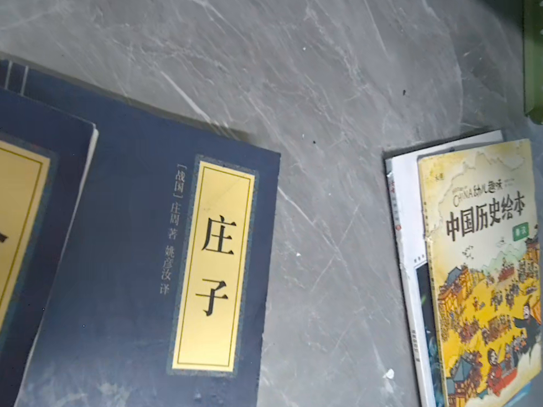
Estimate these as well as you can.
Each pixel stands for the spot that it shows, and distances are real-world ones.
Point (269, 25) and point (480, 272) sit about 28.7 centimeters from each other.
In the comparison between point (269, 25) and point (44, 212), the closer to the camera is point (44, 212).
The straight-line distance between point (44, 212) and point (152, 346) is 7.1 centimeters.
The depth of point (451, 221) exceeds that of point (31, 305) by 22.8 centimeters.
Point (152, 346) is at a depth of 15.4 centimeters.
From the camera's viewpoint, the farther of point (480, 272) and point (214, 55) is point (480, 272).
